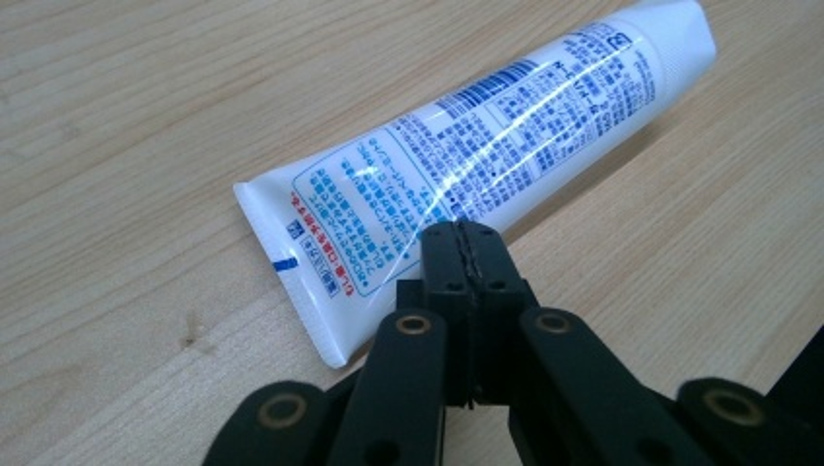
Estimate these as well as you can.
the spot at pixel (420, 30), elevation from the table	0.0 centimetres
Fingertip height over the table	2.0 centimetres
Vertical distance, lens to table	12.7 centimetres
